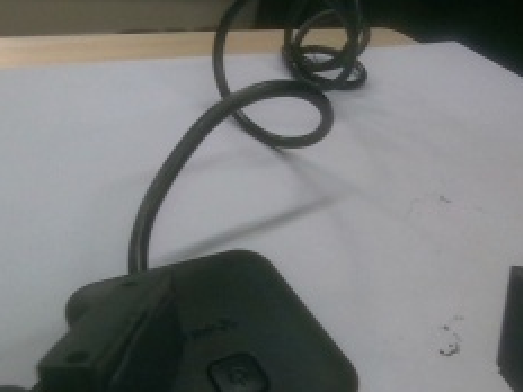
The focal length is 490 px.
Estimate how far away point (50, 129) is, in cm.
27.2
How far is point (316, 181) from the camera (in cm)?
29.7
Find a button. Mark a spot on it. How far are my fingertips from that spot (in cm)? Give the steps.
Where the fingertips would meet: pixel (335, 300), depth ~ 11.4 cm
Button: pixel (235, 377), depth ~ 11.4 cm
Forward = object depth - fingertip depth = 11.4 - 11.4 = 0.0 cm
Right of the fingertips ~ -2.3 cm
Down from the fingertips ~ 1.8 cm
Distance = sqrt(forward**2 + right**2 + down**2) = sqrt(0.0**2 + (-2.3)**2 + 1.8**2) = 2.9 cm
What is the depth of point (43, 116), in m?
0.280
